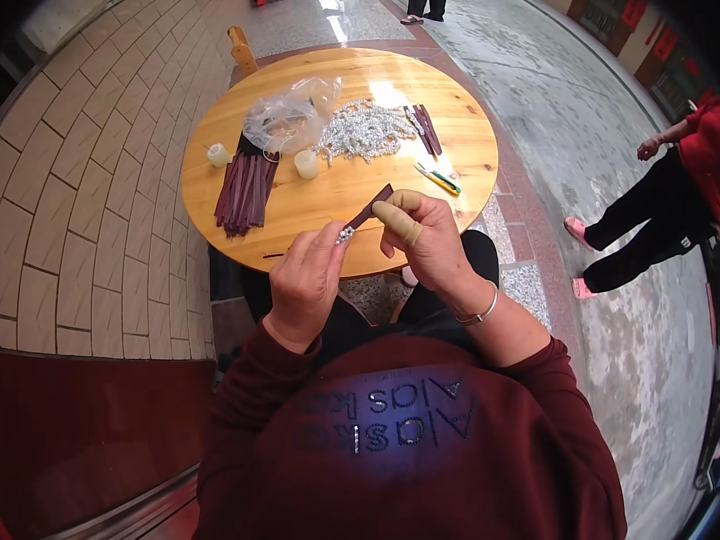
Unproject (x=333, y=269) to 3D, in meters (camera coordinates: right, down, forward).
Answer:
(-0.025, -0.001, 0.258)

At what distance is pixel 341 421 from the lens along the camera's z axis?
22.5 cm

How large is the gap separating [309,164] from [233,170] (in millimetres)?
170

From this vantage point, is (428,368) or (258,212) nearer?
(428,368)

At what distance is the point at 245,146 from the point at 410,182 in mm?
360

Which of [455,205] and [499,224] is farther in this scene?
[499,224]

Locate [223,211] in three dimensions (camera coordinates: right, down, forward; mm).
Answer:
(-265, -120, 486)

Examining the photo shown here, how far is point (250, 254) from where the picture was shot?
467 millimetres

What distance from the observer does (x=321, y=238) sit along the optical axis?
0.24 m

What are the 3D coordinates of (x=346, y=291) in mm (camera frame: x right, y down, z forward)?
(-48, 77, 973)

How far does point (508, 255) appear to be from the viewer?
1.01 metres

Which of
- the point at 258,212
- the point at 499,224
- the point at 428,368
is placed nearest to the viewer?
the point at 428,368

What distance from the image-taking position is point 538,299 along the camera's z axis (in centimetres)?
96.3

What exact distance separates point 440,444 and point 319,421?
0.11m

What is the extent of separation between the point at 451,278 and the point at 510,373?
0.13 m

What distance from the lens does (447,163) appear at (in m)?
0.52

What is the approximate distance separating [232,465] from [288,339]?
0.481ft

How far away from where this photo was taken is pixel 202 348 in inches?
32.60

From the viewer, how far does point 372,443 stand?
0.671ft

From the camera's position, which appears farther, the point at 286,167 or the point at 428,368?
the point at 286,167

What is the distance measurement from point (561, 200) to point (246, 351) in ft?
5.39

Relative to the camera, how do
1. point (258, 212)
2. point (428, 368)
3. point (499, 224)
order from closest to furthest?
1. point (428, 368)
2. point (258, 212)
3. point (499, 224)

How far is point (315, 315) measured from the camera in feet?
0.81
